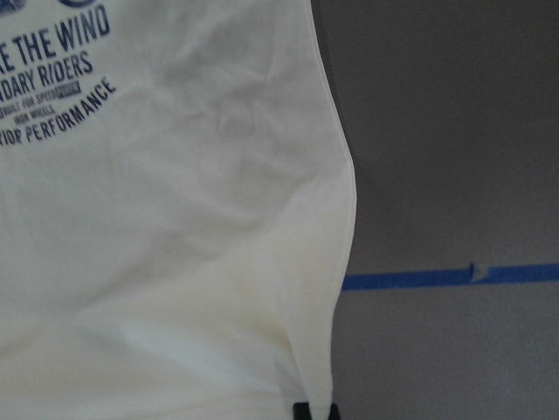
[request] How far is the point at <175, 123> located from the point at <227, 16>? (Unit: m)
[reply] 0.069m
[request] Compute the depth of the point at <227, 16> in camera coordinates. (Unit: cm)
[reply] 22.1cm
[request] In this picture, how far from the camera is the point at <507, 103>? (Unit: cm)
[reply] 20.3cm
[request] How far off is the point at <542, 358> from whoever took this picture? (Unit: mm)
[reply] 235mm
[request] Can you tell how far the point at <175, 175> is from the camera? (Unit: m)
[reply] 0.255m
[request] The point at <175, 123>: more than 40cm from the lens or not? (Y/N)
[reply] N
